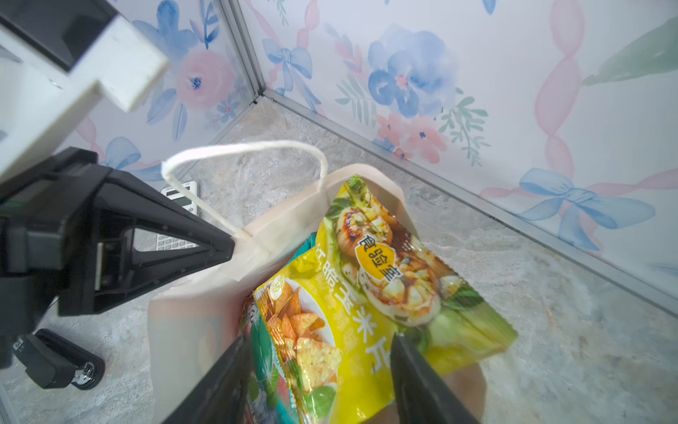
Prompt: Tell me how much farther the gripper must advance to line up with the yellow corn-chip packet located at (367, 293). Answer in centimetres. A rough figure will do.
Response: roughly 5 centimetres

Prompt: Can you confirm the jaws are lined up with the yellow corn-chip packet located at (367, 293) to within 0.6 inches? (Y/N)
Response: N

